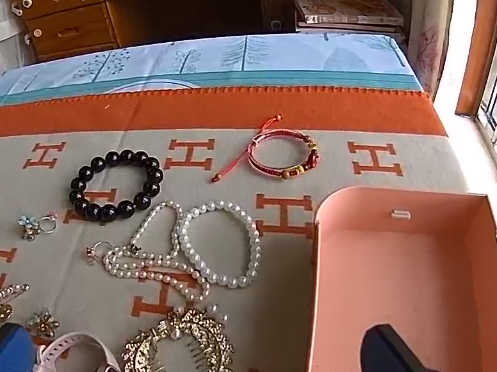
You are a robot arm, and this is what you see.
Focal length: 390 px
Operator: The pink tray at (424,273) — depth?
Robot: 24.5 cm
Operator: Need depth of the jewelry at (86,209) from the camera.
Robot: 33.7 cm
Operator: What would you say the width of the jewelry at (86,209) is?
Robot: 9.0 cm
